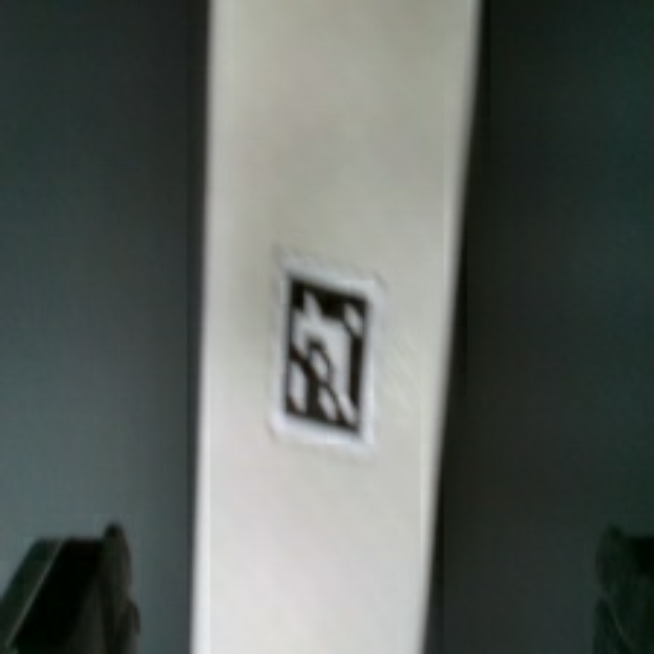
depth of pixel [124, 217] ... 165 mm
pixel [97, 220] camera range ... 166 mm
depth of pixel [97, 56] ... 158 mm
pixel [94, 33] depth from viewpoint ... 157 mm
pixel [100, 112] depth value ... 161 mm
depth reading for pixel [562, 535] ... 180 mm
